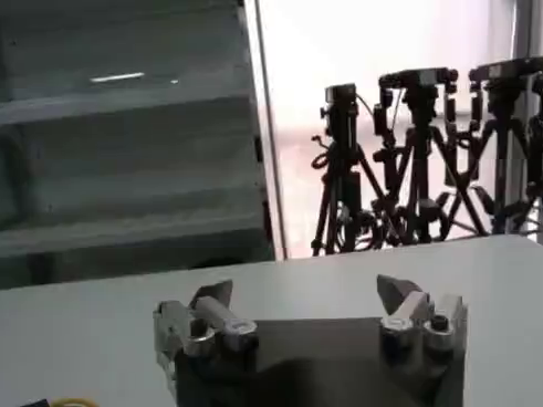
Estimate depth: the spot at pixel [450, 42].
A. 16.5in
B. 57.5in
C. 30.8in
B

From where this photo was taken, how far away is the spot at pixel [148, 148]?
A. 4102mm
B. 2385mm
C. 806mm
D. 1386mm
D

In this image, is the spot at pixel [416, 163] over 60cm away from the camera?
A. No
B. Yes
B

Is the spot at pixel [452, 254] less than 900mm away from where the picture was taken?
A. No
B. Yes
B

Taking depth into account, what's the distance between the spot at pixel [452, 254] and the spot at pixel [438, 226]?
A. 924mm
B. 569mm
A

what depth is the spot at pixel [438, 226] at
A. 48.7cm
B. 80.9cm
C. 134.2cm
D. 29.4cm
C

